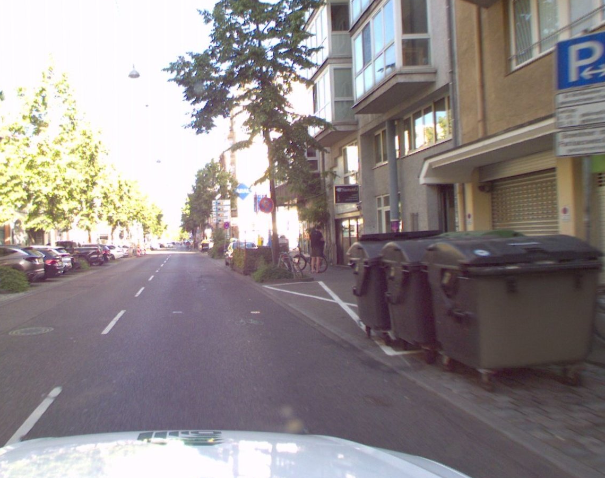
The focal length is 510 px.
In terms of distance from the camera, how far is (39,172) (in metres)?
26.1

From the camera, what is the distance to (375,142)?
21721 mm

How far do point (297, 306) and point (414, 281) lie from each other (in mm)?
5693

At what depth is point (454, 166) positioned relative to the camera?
1401 centimetres

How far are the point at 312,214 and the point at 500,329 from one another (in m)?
19.5

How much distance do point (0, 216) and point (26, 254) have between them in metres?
9.65

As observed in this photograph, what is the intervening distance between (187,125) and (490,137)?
10.1m

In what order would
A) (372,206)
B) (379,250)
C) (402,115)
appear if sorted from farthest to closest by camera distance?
(372,206)
(402,115)
(379,250)

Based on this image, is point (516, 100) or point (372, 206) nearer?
point (516, 100)

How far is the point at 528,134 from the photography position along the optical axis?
10.5 metres

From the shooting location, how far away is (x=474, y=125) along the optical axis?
14281 mm

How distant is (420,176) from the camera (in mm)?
14360

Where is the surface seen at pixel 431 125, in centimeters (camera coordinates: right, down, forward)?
(384, -359, 1802)

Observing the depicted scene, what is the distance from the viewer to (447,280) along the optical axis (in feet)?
18.7

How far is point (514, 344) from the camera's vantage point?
5.52 metres

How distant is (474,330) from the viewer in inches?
219

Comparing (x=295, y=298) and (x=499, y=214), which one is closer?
(x=295, y=298)

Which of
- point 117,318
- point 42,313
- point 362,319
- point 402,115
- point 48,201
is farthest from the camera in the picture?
point 48,201

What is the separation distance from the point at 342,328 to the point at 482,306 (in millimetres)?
3865

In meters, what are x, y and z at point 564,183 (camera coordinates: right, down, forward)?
(4.76, -1.05, 11.45)

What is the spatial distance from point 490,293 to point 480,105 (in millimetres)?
9398

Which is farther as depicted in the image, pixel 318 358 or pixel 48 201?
pixel 48 201

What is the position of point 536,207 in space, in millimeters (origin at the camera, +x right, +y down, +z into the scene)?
(4887, -689, 13027)
